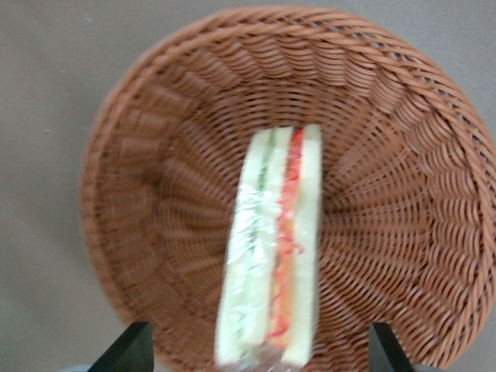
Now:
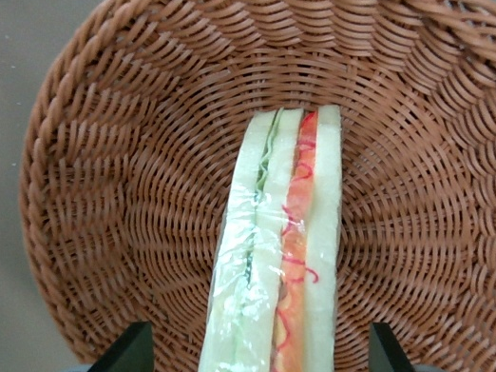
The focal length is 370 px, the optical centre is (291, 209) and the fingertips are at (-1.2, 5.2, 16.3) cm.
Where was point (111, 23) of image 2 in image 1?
[151, 69]
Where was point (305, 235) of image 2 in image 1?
[293, 220]
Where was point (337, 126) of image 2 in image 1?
[318, 140]
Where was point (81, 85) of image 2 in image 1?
[127, 112]
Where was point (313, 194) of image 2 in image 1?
[299, 191]
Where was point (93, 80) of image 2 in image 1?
[136, 108]
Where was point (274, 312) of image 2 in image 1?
[272, 273]
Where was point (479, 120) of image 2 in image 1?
[424, 134]
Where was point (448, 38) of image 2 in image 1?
[394, 78]
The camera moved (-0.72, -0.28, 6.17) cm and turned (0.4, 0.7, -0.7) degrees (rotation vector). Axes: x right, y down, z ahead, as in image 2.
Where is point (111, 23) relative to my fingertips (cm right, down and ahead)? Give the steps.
Same point in image 1: (151, 69)
Lens distortion: small
With the camera's turn undone = (151, 69) rotated by (-0.4, -0.7, 0.7) degrees = (148, 70)
Parallax in y = 70 − 23 = 47 px
Pixels from centre = 70 − 209 = -139 px
Depth = (focal length × move down − pixels from centre × move ahead) ÷ parallax = (370 × (-0.28) − (-139) × 6.17) ÷ 47 = (-103.6 − (-857.63)) ÷ 47 = 754.03 ÷ 47 = 16.0 cm
Right of the camera = (x − centre x) × depth ÷ focal length = (111 − 291) × 16.0 ÷ 370 = -7.8 cm
Down from the camera = (y − centre y) × depth ÷ focal length = (23 − 209) × 16.0 ÷ 370 = -8.0 cm
From the fingertips = (right, down, depth) − fingertips = (-7.8, -8.0, 16.0) − (-1.2, 5.2, 16.3) = (-6.6, -13.2, -0.3) cm
Between the fingers? no
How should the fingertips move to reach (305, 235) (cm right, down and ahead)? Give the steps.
Same point in image 1: (293, 220)
Lens distortion: small
With the camera's turn undone = (293, 220) rotated by (-0.4, -0.7, 0.7) degrees = (288, 223)
Parallax in x = 288 − 305 = -17 px
Pixels from centre = 288 − 291 = -3 px
Depth = (focal length × move right − pixels from centre × move ahead) ÷ parallax = (370 × (-0.72) − (-3) × 6.17) ÷ (-17) = (-266.4 − (-18.51)) ÷ (-17) = -247.89 ÷ (-17) = 14.6 cm
Right of the camera = (x − centre x) × depth ÷ focal length = (305 − 291) × 14.6 ÷ 370 = 0.6 cm
Down from the camera = (y − centre y) × depth ÷ focal length = (235 − 209) × 14.6 ÷ 370 = 1.0 cm
From the fingertips = (right, down, depth) − fingertips = (0.6, 1.0, 14.6) − (-1.2, 5.2, 16.3) = (1.8, -4.2, -1.7) cm
Between the fingers? no
